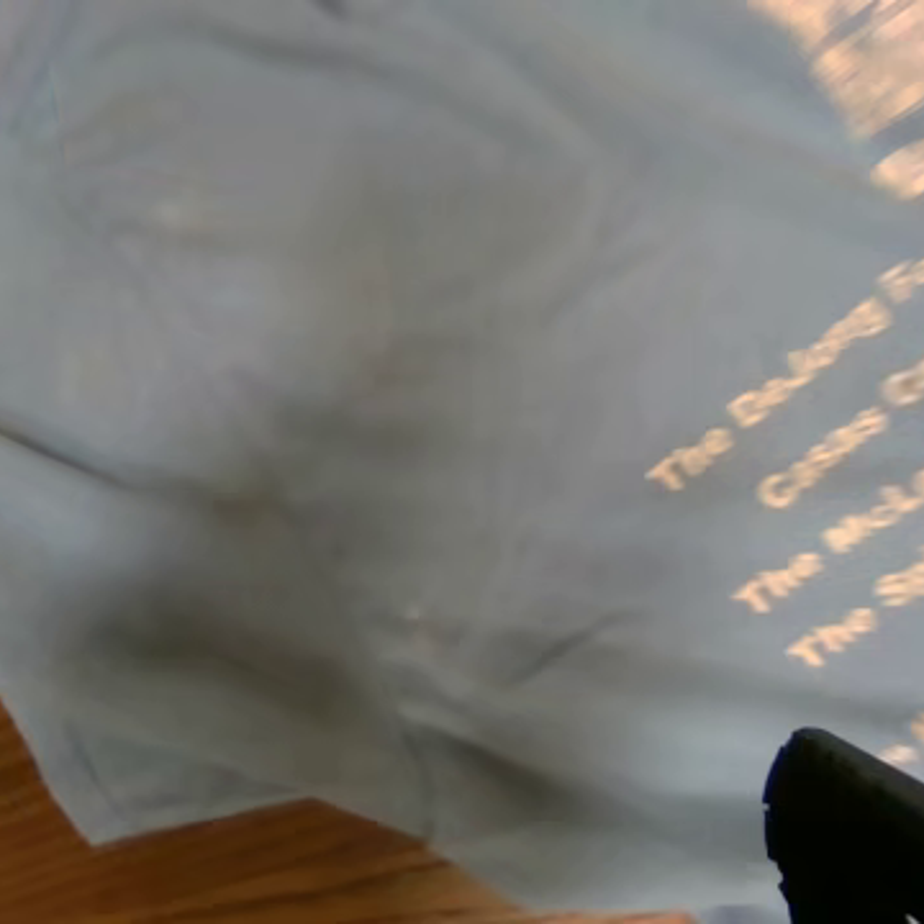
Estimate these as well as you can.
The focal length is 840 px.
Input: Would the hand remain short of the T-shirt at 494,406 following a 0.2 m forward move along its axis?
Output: no
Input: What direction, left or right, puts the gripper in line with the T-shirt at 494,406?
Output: right
